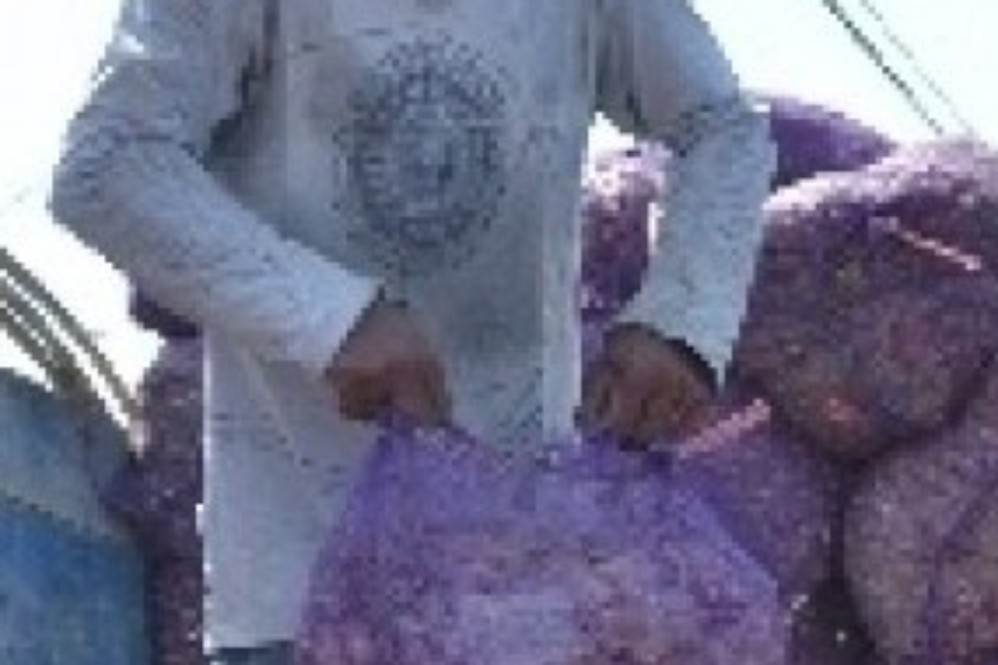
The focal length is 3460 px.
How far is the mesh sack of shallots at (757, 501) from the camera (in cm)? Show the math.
Edge pixels: (710, 424), (832, 577)
True span ≈ 25.0 cm
Apparent span = √((832 − 710)² + (577 − 424)²) = 196 px
Depth = focal length × true span ÷ apparent span = 3460 × 25.0 ÷ 196 = 441.3 cm
